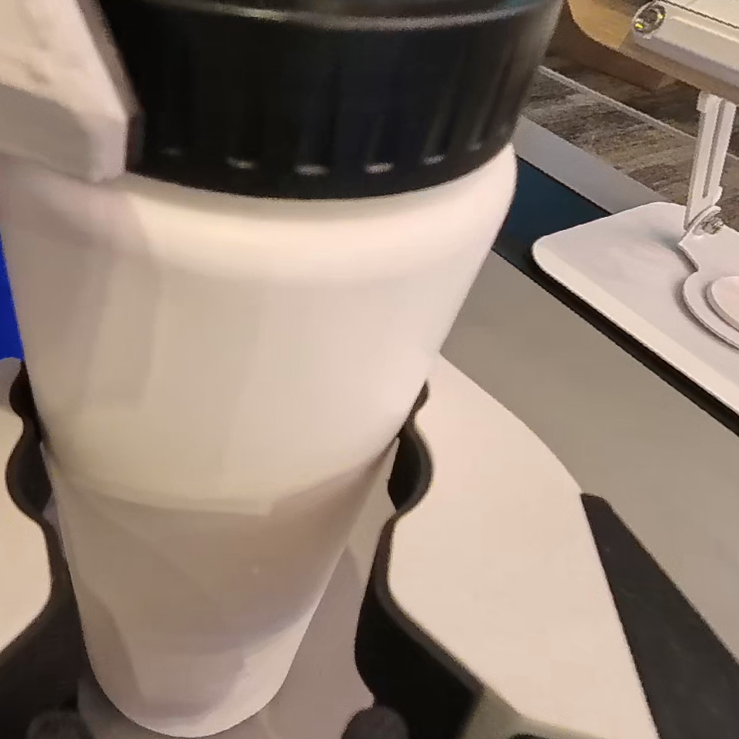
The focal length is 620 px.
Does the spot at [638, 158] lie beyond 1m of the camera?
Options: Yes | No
Yes
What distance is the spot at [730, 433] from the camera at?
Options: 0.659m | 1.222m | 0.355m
0.355m
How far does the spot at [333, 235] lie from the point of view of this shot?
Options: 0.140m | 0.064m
0.064m
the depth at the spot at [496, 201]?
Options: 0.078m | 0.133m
0.078m
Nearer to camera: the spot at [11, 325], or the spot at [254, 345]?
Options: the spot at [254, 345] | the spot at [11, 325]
the spot at [254, 345]
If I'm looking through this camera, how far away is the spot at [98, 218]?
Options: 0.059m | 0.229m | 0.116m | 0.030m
0.059m
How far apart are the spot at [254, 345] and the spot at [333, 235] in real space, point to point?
0.016m
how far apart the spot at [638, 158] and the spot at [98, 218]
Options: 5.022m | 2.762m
2.762m
